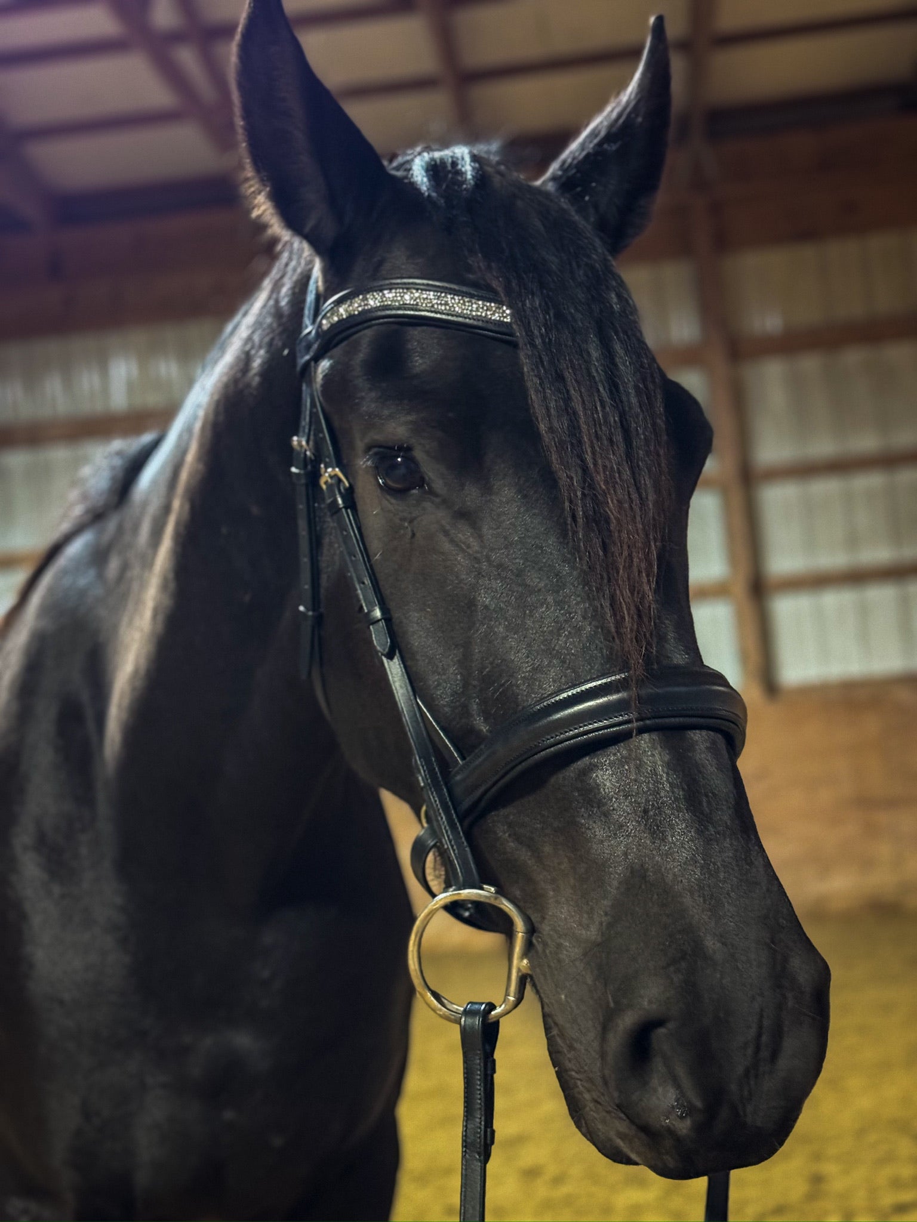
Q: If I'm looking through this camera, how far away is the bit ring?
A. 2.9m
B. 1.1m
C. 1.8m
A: B
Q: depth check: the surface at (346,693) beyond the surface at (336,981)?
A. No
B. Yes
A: A
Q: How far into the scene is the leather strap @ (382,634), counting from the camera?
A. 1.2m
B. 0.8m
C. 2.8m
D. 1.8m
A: A
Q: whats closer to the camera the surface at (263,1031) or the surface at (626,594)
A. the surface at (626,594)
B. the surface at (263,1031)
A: A
